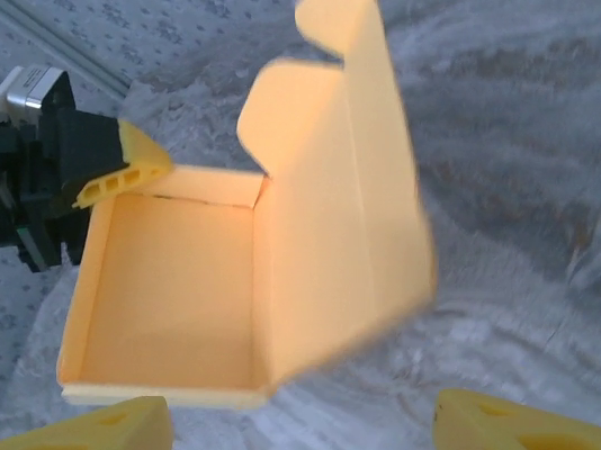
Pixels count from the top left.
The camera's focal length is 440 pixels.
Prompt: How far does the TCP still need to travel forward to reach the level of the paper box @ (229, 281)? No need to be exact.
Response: ~18 cm

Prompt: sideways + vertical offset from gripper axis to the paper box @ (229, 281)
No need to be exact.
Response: Left: 4 cm, then down: 7 cm

